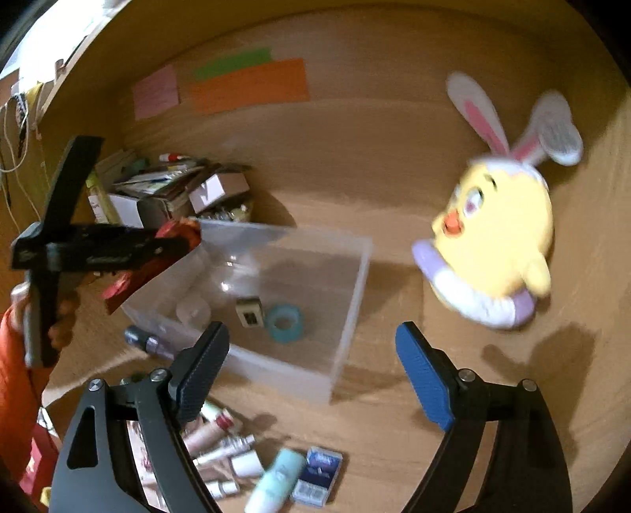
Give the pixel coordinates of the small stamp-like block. x=249, y=311
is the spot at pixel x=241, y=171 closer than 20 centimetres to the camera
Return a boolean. false
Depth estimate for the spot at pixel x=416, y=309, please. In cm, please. 26.8 centimetres
